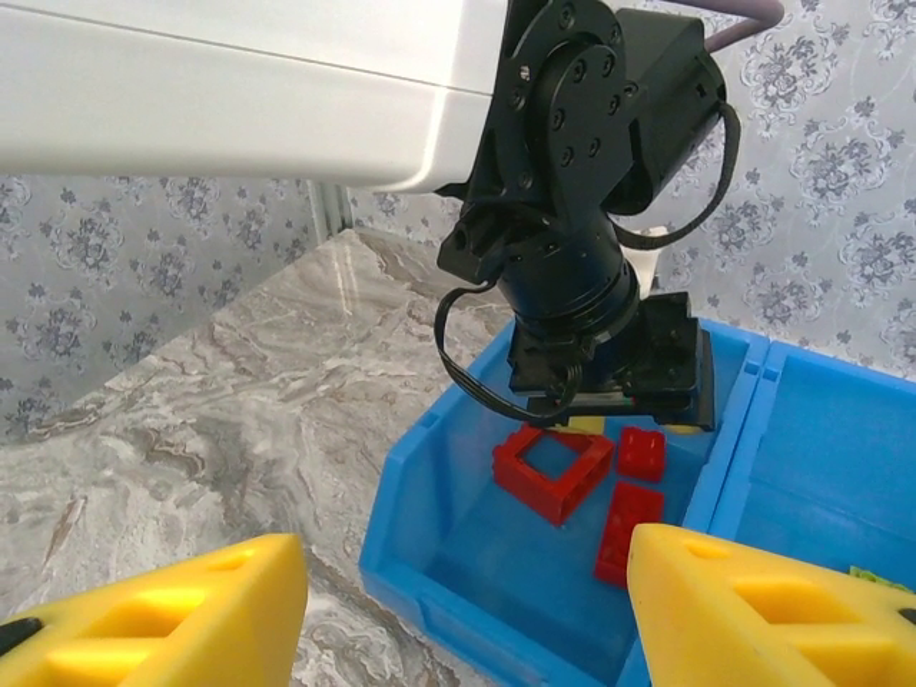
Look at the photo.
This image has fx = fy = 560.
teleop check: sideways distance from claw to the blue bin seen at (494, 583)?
right 2.1 centimetres

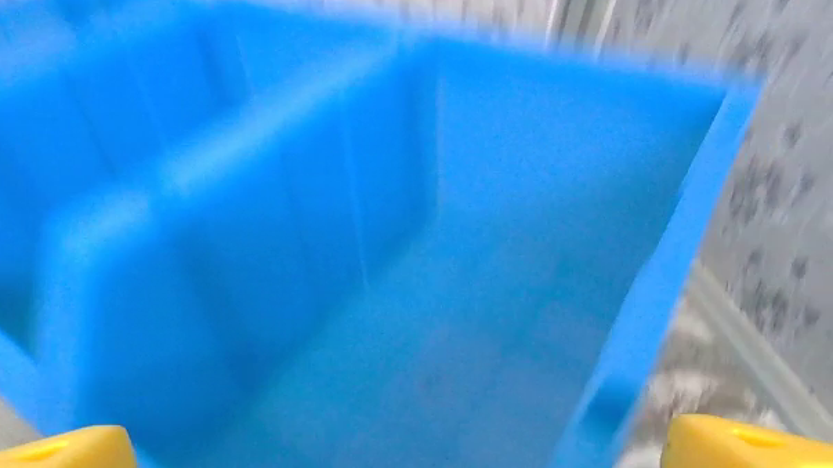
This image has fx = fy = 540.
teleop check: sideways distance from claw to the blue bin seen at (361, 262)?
left 1.7 centimetres

